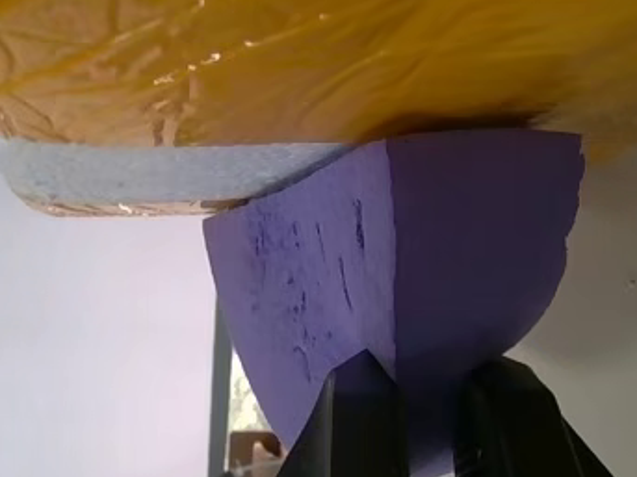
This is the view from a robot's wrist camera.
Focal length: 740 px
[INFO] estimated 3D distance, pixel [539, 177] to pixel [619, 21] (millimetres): 21
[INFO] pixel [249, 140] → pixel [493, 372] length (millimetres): 38
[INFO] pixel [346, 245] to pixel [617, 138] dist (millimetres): 40
